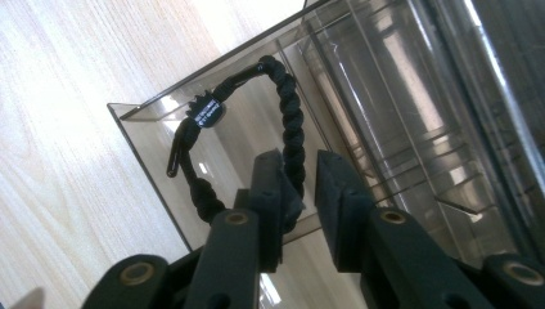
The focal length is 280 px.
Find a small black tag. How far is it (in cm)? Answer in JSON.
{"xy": [207, 111], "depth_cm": 9.5}
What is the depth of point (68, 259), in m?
0.165
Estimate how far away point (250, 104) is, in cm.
15.5
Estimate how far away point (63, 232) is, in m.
0.164
